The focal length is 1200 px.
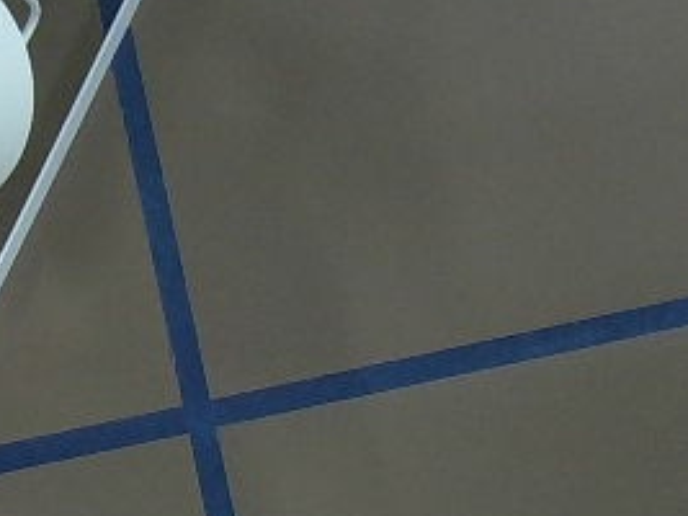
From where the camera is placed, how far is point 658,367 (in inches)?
16.72

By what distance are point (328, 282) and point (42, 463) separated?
12.0 cm

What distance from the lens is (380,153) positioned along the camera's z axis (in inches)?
16.97

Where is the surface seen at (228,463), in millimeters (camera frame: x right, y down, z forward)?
(-41, 72, 416)

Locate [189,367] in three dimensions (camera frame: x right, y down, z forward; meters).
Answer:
(-0.055, 0.039, 0.419)

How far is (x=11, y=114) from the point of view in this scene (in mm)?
329

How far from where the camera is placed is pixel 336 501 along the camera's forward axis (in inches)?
16.34

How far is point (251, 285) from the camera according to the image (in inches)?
16.69

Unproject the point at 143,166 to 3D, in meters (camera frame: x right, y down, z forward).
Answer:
(-0.072, -0.033, 0.428)

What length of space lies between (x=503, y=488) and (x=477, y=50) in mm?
155

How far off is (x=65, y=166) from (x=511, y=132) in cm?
15.9

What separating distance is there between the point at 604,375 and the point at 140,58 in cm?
19.9

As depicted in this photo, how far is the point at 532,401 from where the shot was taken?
16.60 inches

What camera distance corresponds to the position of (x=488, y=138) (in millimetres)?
433

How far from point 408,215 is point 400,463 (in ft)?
0.286

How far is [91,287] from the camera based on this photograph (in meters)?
0.422

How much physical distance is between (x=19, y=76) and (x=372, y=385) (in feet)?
0.539

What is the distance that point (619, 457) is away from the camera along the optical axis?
1.379ft
